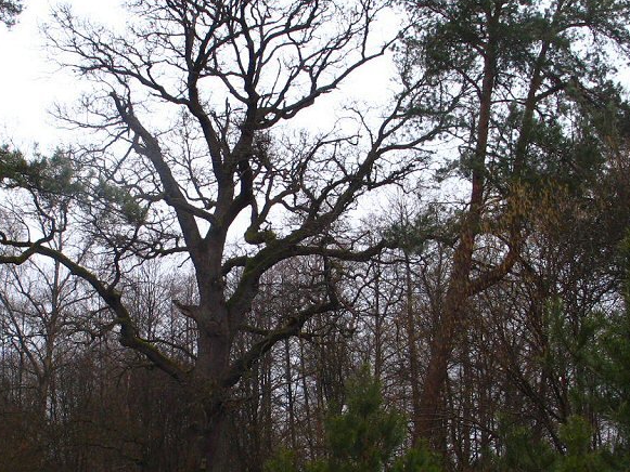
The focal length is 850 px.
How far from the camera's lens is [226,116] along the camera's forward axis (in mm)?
16026

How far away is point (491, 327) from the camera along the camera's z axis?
42.8 ft

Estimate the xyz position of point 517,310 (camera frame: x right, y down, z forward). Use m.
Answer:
(2.89, 1.08, 12.45)

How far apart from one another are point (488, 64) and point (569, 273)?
463 centimetres

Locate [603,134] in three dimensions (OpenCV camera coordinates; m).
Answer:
(4.20, -1.46, 13.07)

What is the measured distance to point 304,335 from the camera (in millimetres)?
15473

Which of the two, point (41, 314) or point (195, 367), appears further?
point (41, 314)

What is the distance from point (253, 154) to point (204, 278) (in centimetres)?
255

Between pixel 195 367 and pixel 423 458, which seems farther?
pixel 195 367

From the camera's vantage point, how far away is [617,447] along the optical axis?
5724 mm

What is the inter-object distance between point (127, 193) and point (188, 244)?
8.27 feet

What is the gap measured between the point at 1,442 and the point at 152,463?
366 cm

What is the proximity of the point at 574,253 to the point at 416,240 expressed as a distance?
268 cm

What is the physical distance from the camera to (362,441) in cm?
1035

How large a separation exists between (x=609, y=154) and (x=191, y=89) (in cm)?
757

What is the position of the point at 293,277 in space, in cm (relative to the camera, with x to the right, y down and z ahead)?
(-57, 109, 2197)

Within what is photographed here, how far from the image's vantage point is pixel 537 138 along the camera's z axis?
13.4m

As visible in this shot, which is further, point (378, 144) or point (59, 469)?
point (59, 469)

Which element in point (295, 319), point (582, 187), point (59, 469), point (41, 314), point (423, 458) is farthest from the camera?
point (41, 314)

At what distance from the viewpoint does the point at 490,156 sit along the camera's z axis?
14.1 meters

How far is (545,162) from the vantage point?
43.3ft

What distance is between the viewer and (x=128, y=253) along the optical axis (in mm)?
15071

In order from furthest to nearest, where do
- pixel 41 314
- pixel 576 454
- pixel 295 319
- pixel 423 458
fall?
pixel 41 314 → pixel 295 319 → pixel 423 458 → pixel 576 454
